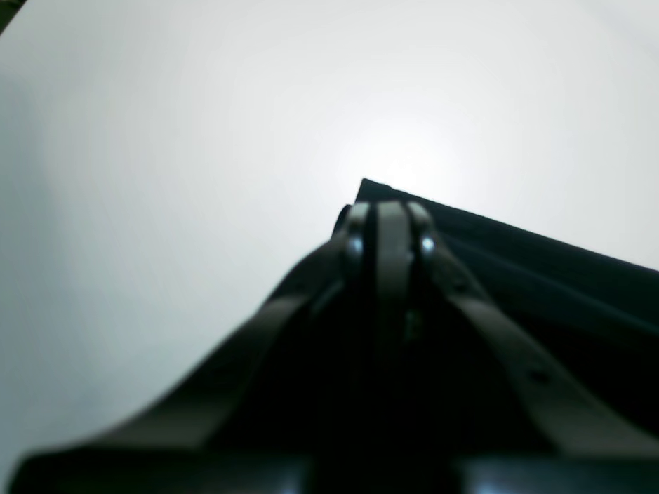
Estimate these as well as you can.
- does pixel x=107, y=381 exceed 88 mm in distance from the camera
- Yes
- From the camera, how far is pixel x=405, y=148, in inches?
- Around 9.2 in.
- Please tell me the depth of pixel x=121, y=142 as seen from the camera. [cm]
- Approximately 25.0 cm.
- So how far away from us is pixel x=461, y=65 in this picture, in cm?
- Its depth is about 25.2 cm.
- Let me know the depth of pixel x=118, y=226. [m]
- That's 0.231 m.
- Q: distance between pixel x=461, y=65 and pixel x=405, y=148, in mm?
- It's about 78 mm.
